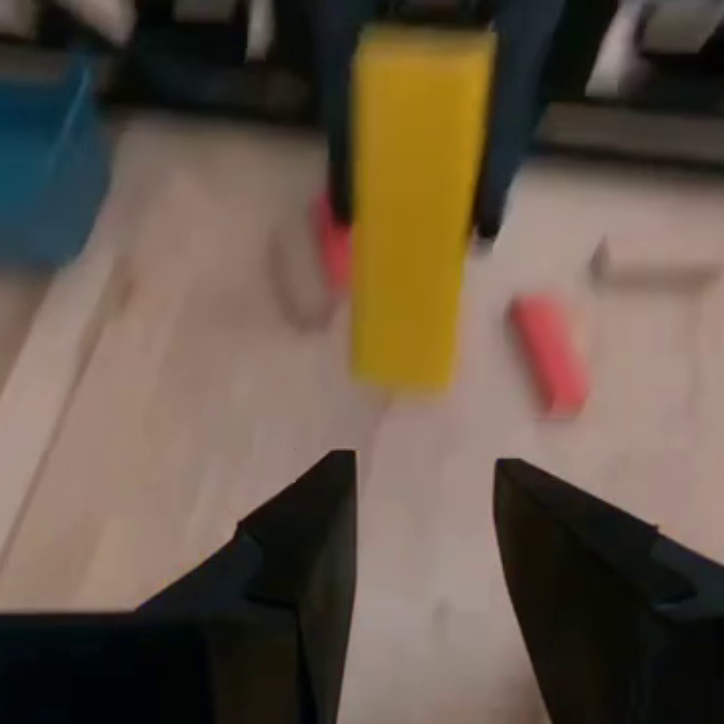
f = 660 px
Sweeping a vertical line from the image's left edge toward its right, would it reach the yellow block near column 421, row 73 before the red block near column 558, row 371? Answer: yes
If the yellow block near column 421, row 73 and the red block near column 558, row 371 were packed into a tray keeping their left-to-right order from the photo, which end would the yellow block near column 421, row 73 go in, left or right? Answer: left
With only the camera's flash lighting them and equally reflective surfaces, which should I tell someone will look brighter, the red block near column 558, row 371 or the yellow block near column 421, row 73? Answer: the yellow block
